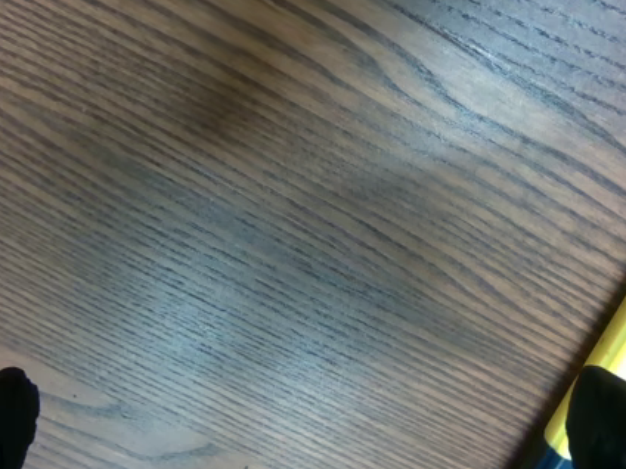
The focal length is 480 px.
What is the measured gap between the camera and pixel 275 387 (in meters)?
0.174

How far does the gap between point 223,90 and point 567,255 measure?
0.384ft

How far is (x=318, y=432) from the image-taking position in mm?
181

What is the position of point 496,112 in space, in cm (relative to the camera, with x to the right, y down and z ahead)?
(5.2, -3.5, 13.9)

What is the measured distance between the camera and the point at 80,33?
13.5 cm

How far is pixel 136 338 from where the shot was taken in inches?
6.67

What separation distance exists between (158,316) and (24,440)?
0.076m

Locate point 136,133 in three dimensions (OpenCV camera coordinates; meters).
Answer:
(-0.054, -0.031, 0.144)

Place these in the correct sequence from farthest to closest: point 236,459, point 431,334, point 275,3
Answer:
point 236,459
point 431,334
point 275,3

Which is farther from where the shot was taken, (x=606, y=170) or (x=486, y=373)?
(x=486, y=373)

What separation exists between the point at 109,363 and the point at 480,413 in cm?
13.6

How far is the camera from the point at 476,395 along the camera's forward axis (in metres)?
0.172

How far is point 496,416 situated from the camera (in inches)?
6.88

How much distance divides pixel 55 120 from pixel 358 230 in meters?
0.100

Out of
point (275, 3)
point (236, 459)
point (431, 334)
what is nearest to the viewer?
point (275, 3)

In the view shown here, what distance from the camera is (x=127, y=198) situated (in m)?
0.152

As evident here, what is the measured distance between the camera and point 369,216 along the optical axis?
15.1 centimetres

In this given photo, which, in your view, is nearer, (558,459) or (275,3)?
(275,3)

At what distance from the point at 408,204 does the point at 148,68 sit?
0.088m

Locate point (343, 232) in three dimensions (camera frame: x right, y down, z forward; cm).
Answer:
(0.9, -0.1, 15.3)

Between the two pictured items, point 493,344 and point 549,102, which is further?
point 493,344

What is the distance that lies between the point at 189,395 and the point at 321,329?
5.7cm

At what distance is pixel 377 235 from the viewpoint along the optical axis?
0.502ft
